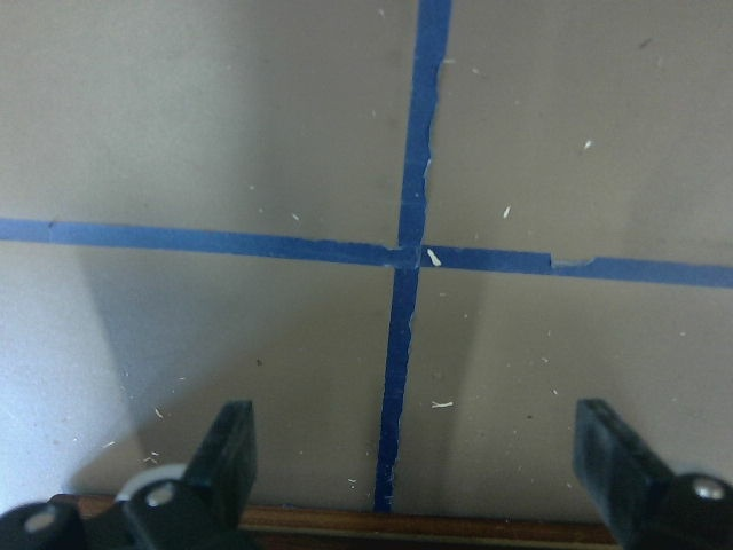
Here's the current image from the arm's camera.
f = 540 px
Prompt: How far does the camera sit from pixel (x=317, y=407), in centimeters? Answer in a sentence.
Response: Measured from the camera, pixel (x=317, y=407) is 25.5 centimeters away.

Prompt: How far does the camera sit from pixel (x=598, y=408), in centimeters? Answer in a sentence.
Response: Measured from the camera, pixel (x=598, y=408) is 13.2 centimeters away.

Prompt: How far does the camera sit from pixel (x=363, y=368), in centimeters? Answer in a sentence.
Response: Measured from the camera, pixel (x=363, y=368) is 24.1 centimeters away.

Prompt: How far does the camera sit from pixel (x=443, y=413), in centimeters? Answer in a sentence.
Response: Measured from the camera, pixel (x=443, y=413) is 25.2 centimeters away.

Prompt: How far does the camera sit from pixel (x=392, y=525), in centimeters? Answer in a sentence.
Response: Measured from the camera, pixel (x=392, y=525) is 28.4 centimeters away.

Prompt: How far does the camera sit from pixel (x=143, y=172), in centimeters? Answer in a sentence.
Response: Measured from the camera, pixel (x=143, y=172) is 19.7 centimeters away.

